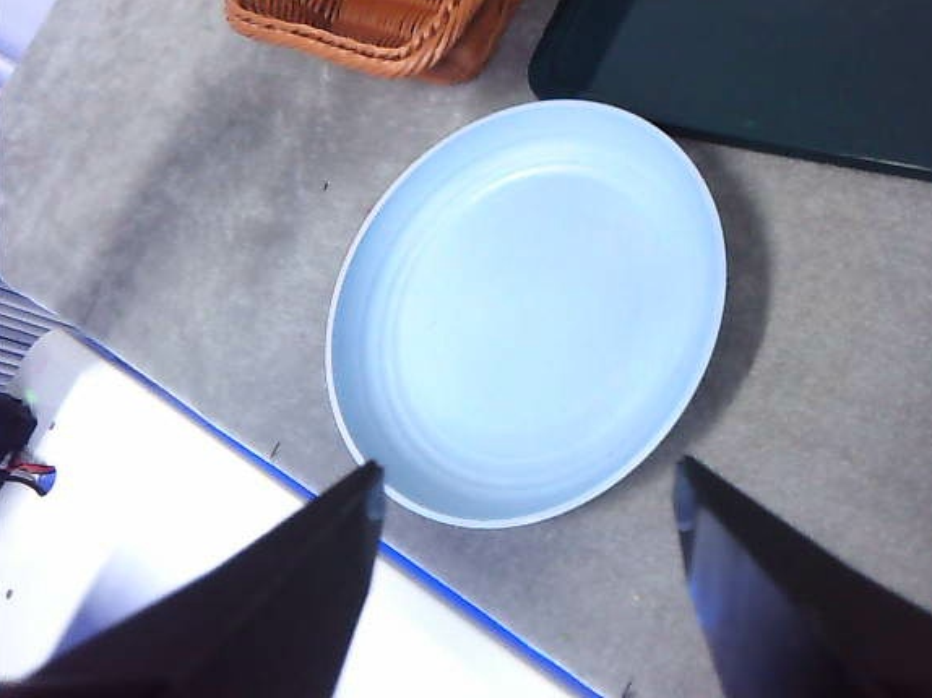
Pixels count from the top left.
Q: What left-right shift would put the TCP in line with the basket at x=382, y=28?
(A) left by 0.089 m
(B) right by 0.089 m
A: (A)
Q: The gripper tips — how far from the plate at x=526, y=307?
(A) 0.439 m
(B) 0.222 m
A: (B)
